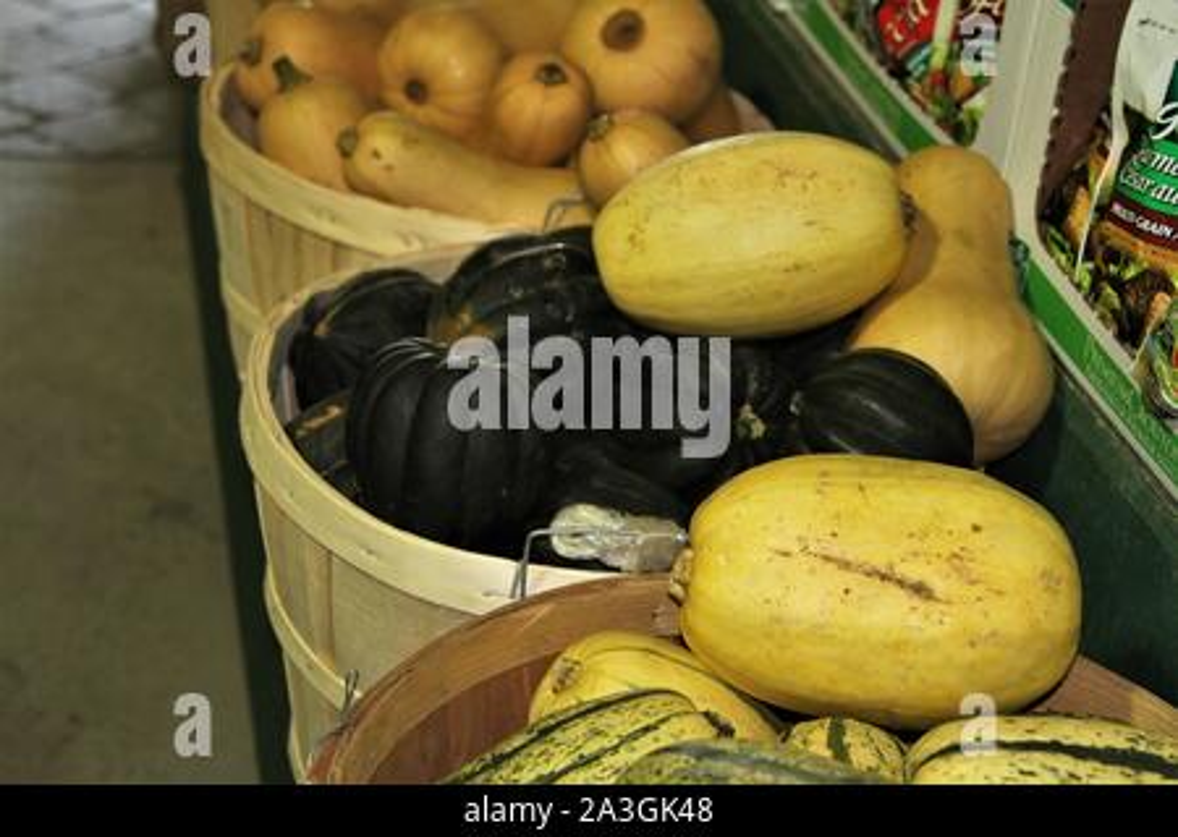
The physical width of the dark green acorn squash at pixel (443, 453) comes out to 0.13 meters.
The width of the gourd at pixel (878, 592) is 0.14 meters.
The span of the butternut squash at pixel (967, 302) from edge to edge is 0.11 meters.
